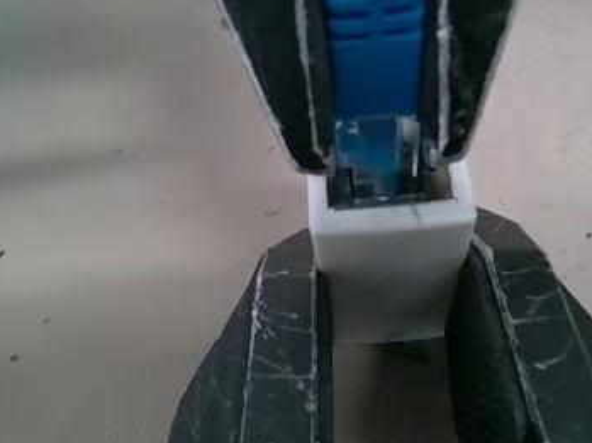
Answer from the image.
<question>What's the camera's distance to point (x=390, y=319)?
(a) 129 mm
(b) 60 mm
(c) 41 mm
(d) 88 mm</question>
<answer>(d) 88 mm</answer>
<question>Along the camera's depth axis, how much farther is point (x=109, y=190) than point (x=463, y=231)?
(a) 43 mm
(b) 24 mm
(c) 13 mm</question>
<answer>(a) 43 mm</answer>
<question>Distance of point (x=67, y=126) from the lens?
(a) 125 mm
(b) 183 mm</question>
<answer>(a) 125 mm</answer>
